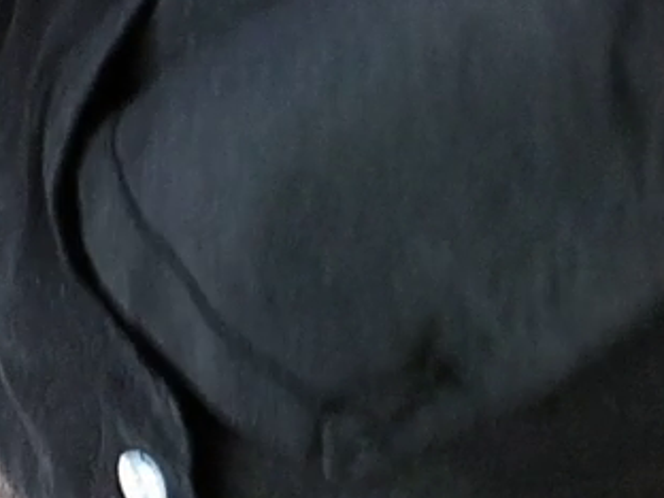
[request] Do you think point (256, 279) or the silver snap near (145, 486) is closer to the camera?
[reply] Point (256, 279)
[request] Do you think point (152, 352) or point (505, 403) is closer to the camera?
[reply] Point (505, 403)
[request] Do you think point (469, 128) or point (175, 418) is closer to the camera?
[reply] Point (469, 128)
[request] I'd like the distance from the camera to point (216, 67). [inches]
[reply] 4.6 inches
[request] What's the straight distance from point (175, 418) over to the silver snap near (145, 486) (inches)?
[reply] 0.7 inches
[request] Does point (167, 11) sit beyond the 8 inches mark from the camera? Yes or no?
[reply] No
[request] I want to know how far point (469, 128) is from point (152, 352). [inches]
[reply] 2.9 inches
